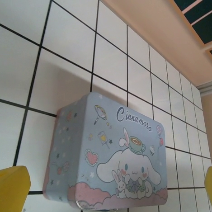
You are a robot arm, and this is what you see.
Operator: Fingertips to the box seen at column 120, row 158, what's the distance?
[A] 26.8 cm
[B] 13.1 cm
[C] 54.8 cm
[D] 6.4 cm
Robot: B
